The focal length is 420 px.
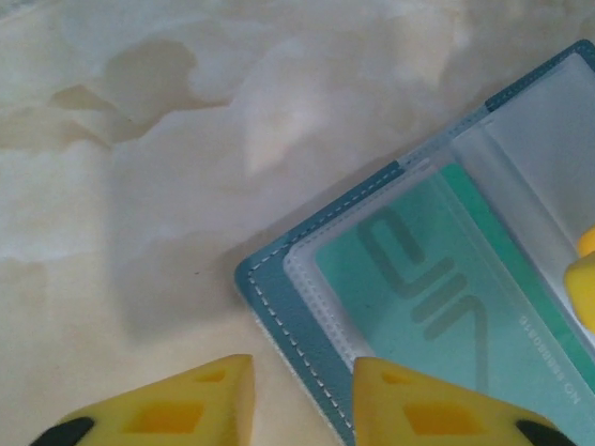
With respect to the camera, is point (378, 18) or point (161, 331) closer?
point (161, 331)

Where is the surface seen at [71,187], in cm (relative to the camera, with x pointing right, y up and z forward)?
(-5.7, 0.9, 10.6)

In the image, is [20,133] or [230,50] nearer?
[20,133]

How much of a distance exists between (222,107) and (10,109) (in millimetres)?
54

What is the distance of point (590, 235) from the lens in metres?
0.116

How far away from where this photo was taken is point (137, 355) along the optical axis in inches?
3.90

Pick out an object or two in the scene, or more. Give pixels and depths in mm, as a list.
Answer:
- soft blue-grey bifold card holder [270, 298]: 102 mm
- thin teal plastic card [446, 296]: 111 mm
- pale marbled table [180, 178]: 113 mm

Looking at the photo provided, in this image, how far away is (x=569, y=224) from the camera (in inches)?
5.05

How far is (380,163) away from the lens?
0.128 meters

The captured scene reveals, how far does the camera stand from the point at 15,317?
9.5 centimetres

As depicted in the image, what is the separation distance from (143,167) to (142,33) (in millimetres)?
42

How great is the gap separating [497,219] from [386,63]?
62mm

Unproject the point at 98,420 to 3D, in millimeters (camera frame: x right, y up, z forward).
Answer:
(-30, -30, 64)

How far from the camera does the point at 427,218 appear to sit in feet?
0.381

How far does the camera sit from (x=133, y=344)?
99mm

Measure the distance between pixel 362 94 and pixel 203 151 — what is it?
2.11 inches

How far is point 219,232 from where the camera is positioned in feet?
0.365
